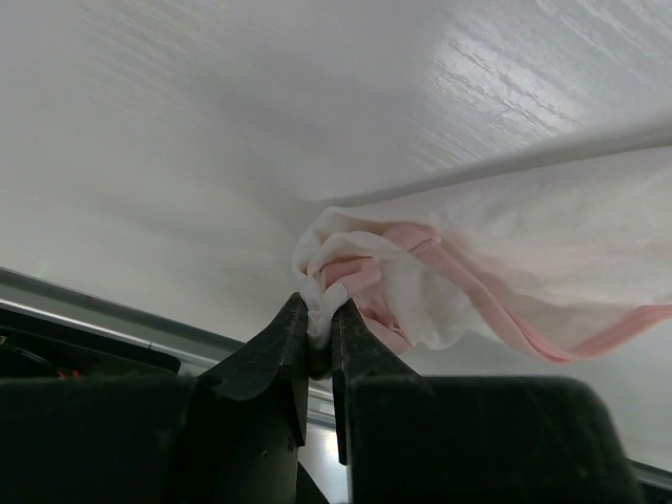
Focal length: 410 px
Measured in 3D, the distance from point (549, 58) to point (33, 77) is 13.7 cm.
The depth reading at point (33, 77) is 11.4 cm.
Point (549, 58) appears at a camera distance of 9.7 cm.
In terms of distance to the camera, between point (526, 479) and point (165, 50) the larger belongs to point (165, 50).
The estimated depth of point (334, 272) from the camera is 15.1 cm.
